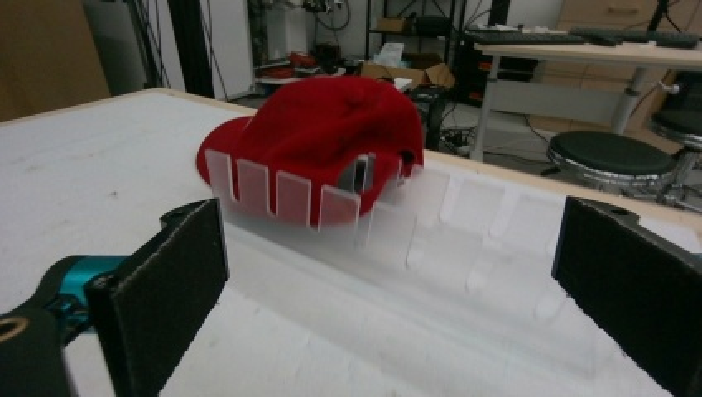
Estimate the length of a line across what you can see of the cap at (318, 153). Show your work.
Physical size ≈ 17.3 cm
Edges: (231, 208), (408, 98)
Size in pixels = sqrt((408 - 231)^2 + (208 - 98)^2) = 208 px
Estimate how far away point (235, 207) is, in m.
0.300
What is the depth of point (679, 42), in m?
1.289
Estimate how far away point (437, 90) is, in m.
1.859
